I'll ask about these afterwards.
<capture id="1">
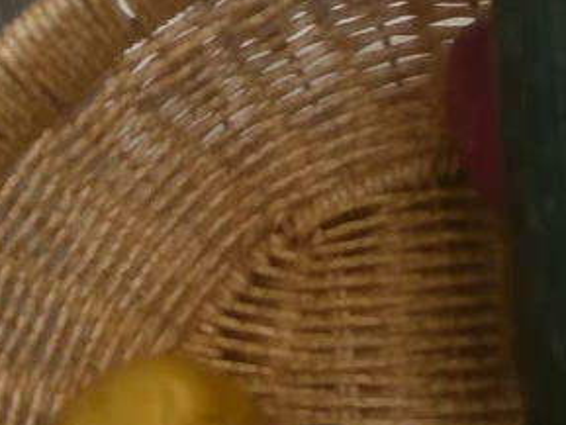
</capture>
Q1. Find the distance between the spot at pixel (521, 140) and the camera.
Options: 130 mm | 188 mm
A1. 188 mm

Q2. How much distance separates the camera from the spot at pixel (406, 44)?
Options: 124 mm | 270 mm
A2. 270 mm

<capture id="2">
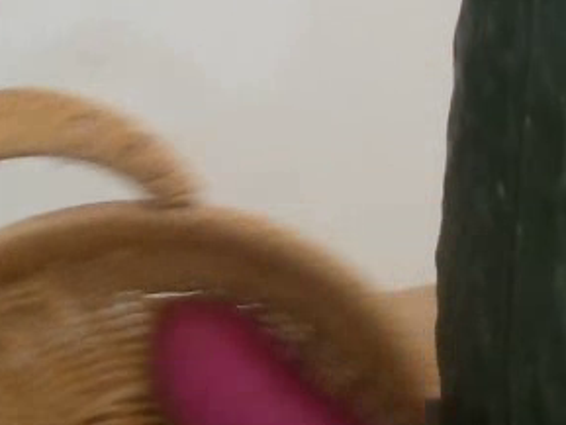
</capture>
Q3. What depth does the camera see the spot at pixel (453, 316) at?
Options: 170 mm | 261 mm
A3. 170 mm

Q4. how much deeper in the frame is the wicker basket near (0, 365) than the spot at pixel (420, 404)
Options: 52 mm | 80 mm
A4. 80 mm

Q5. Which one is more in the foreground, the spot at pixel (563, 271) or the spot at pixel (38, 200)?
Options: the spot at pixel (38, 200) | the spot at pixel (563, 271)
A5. the spot at pixel (563, 271)

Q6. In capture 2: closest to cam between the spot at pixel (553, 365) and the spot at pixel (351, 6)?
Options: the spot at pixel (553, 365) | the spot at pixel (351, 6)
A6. the spot at pixel (553, 365)

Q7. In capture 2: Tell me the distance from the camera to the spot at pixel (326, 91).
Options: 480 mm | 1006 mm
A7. 480 mm

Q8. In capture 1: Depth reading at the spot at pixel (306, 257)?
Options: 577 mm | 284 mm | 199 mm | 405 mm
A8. 284 mm

